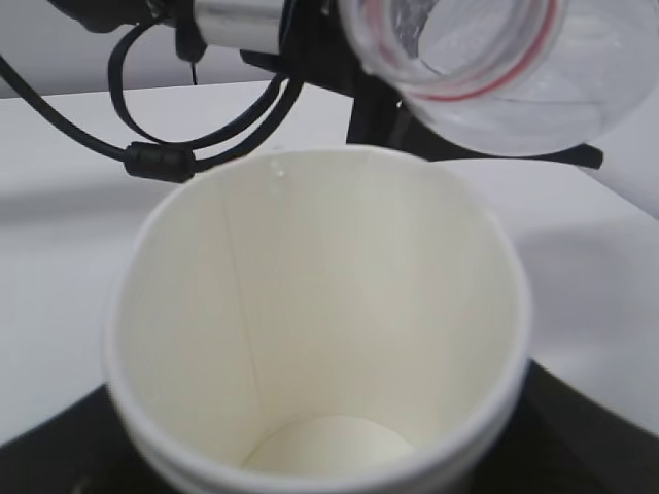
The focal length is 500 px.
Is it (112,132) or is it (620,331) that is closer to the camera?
(620,331)

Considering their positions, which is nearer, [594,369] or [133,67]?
[594,369]

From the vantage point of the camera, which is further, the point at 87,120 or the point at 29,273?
the point at 87,120

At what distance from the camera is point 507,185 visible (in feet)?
1.400

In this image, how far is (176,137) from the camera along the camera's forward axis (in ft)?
1.684

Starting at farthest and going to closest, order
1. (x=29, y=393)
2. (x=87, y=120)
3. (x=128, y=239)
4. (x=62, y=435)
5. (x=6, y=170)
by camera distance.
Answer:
(x=87, y=120) > (x=6, y=170) > (x=128, y=239) > (x=29, y=393) > (x=62, y=435)

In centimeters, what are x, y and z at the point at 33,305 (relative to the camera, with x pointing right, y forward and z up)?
(-17.7, 30.2, -4.6)

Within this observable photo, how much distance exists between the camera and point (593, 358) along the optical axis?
0.264 metres

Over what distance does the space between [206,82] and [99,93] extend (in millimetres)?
133

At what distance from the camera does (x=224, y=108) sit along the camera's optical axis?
58.5 cm

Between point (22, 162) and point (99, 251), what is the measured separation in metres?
0.193

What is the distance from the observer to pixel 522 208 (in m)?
0.395

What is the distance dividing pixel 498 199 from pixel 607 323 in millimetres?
144

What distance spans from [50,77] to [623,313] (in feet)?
2.055

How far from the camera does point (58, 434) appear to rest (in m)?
0.067

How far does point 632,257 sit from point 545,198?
0.283ft

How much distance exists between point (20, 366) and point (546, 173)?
0.411 metres

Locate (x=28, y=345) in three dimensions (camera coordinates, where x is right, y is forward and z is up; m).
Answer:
(-0.163, 0.274, -0.063)

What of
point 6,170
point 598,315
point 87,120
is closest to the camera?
point 598,315

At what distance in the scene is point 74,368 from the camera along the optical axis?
0.260 meters

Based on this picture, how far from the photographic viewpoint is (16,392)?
24.7cm

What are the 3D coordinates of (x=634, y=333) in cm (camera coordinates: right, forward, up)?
(16.6, 27.9, -5.8)

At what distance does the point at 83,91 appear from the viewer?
61.5 centimetres
